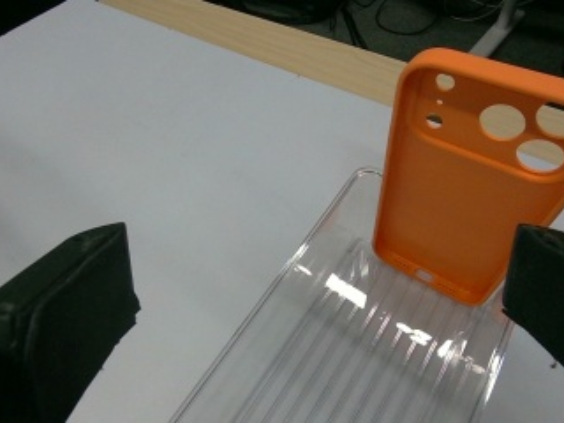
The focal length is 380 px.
> How far away does the point at column 363, row 129 sit from the point where this was shot?
around 33.9 cm
> What is the depth value of the point at column 191, row 351?
around 24.4 cm
> The point at column 302, row 358 — depth?
around 23.3 cm
> What is the true 3D distance from the point at column 111, row 145 to the point at column 529, row 94?
around 34.1 cm
> I'm trying to figure out if the point at column 529, row 94 or the point at column 448, row 316 is closer to the camera. Which?
the point at column 529, row 94
> From the point at column 363, row 129, how far is the point at column 448, row 316?
around 17.4 cm
> Please tell me the depth of the point at column 111, row 145 as seen from the camera.
around 36.4 cm
